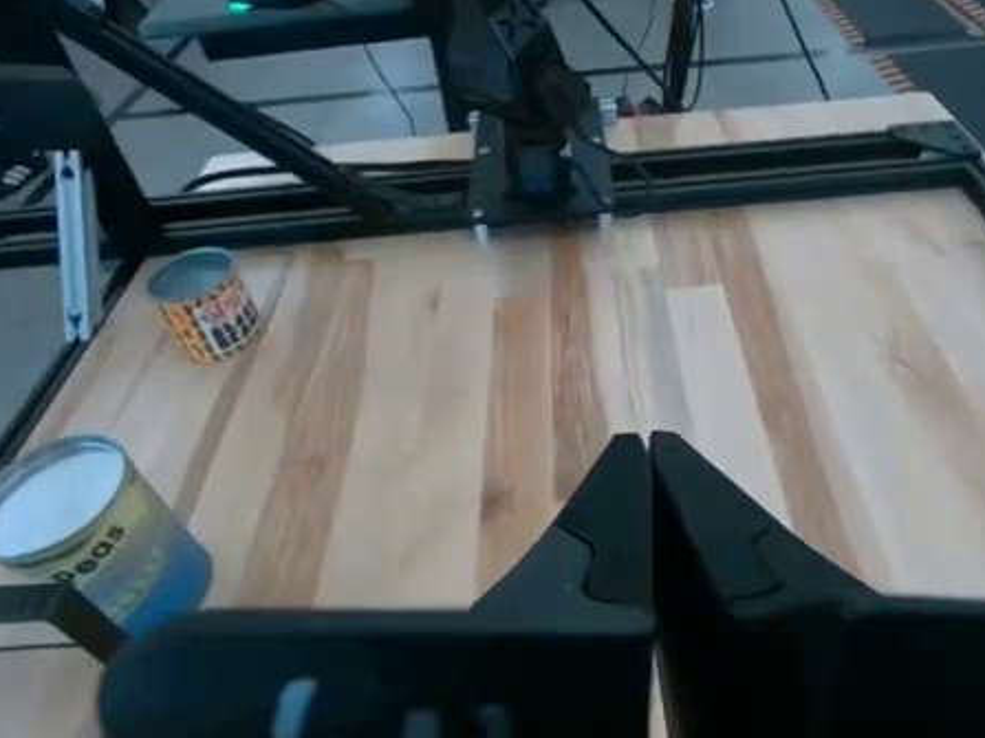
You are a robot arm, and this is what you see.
how long is the thing, the orange-labelled can at pixel <206, 305>
A rough figure will do. Don't use digits. Answer: Eight centimetres
How wide must the gripper open to fit around the orange-labelled can at pixel <206, 305>? A rough figure will do. Don't use digits. Answer: Six centimetres
I'd like the distance from the camera to the orange-labelled can at pixel <206, 305>. A rough figure will do. Don't use digits. Answer: Fifty-one centimetres
From this vantage point, how far off is the pea can at pixel <73, 529>? A rough figure will do. Don't use digits. Answer: Thirty-one centimetres
